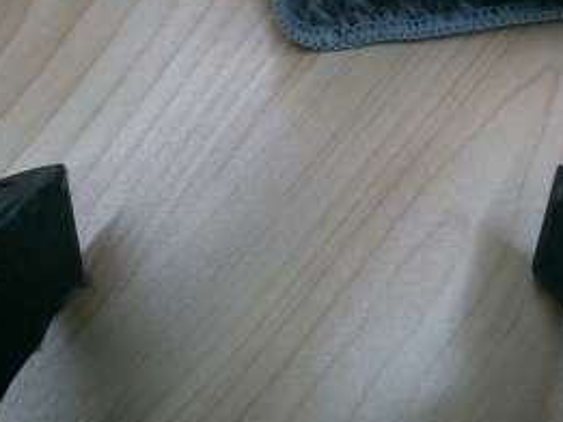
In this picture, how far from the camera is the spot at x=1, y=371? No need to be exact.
64 millimetres
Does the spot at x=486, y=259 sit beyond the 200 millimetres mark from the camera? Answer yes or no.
no
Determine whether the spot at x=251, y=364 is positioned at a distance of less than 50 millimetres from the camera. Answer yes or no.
no
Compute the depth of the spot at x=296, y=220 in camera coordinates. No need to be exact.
103 millimetres
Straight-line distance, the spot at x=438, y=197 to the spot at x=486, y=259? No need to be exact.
17 millimetres
